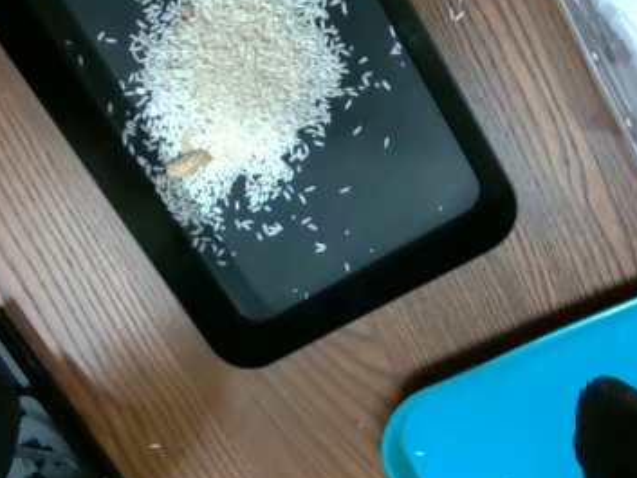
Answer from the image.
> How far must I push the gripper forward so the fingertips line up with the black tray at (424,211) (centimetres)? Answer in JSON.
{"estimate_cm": 23.6}
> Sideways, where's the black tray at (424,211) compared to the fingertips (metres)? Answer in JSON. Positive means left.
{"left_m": -0.073}
